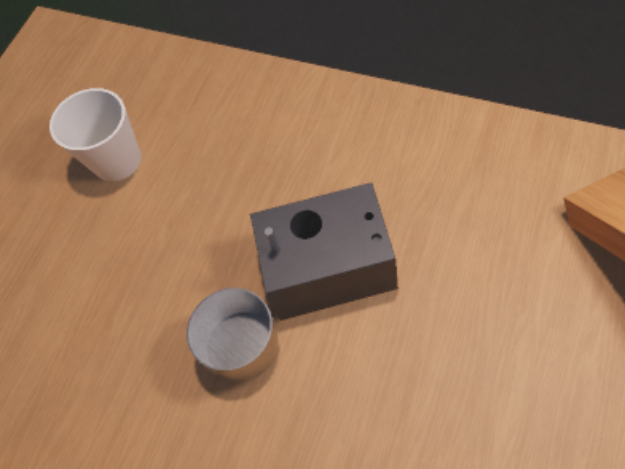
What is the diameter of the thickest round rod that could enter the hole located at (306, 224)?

1 in

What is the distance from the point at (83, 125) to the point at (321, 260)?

13 in

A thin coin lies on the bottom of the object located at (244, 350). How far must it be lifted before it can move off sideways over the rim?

2 in

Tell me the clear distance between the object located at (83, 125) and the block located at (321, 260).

7 in

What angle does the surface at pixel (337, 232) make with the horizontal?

0 deg

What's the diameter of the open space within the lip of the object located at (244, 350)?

3 in

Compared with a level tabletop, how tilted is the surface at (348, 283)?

90 deg

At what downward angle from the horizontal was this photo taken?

62 deg

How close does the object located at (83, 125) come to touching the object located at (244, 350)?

8 in

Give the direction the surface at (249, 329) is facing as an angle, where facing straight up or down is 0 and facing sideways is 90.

0 deg

